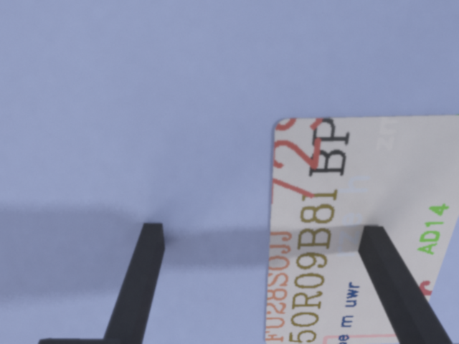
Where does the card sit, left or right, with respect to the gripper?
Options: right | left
right
